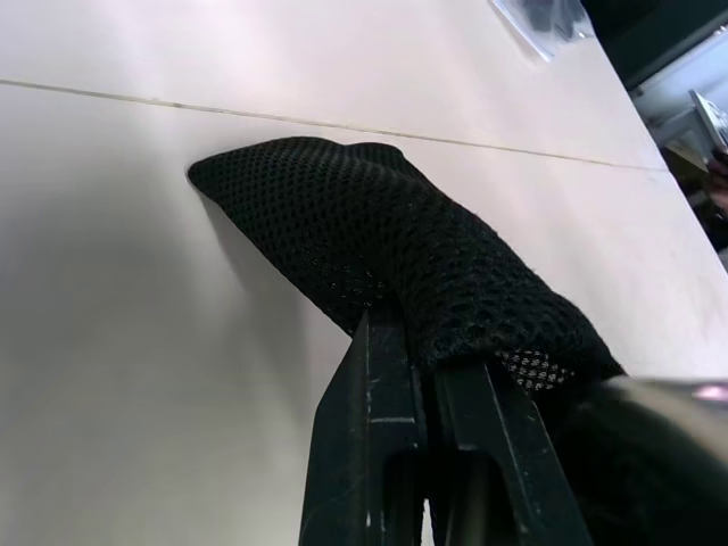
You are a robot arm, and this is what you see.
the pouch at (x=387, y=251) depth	0.087 m.
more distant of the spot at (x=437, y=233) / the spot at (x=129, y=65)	The spot at (x=129, y=65).
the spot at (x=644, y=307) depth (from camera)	0.373 m.
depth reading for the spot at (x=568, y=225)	0.349 m.
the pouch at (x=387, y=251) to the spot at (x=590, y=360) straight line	0.041 m.
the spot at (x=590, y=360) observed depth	0.078 m.
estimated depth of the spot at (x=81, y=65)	0.163 m.
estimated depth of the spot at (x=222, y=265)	0.161 m.
